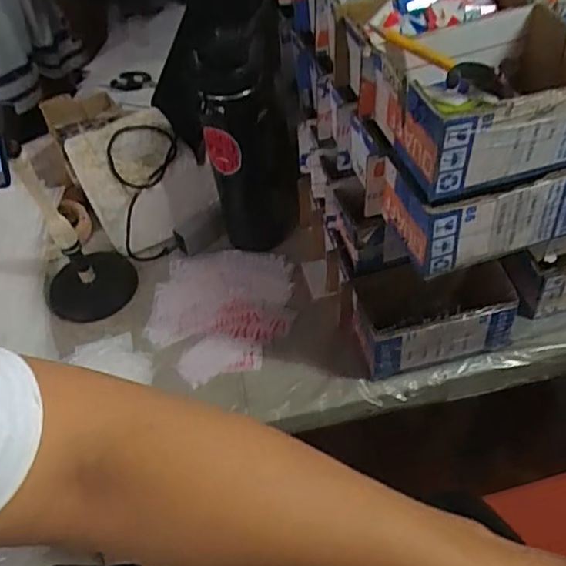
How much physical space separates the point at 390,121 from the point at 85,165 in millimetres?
462

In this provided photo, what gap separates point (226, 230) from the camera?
83.5cm

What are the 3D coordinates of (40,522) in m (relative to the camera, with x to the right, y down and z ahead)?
(-0.110, 0.109, 0.277)

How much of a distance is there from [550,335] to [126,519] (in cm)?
52.6

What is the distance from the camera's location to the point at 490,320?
23.97 inches

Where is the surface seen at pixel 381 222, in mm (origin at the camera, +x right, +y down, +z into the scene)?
(95, -59, 584)

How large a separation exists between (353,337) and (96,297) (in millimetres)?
346

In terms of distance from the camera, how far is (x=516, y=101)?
41.2 centimetres

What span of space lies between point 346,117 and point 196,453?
38.7 cm

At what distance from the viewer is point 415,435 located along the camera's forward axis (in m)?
1.317

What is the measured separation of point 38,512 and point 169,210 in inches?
23.22

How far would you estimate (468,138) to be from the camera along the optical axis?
0.425m

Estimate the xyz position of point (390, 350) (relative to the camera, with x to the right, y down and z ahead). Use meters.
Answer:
(0.108, 0.069, 0.609)

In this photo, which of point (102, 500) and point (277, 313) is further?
point (277, 313)

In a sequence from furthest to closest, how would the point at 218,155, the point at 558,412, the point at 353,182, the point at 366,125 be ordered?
the point at 558,412
the point at 218,155
the point at 353,182
the point at 366,125

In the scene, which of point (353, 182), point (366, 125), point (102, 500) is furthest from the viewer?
point (353, 182)

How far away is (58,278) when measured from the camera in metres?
0.790

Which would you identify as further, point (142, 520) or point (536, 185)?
point (536, 185)

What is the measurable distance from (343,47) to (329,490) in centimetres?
40.3

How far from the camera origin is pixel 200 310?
0.742 meters

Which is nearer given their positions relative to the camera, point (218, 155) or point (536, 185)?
point (536, 185)

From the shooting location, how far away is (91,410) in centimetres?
28.0

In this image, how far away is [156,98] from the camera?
881 millimetres
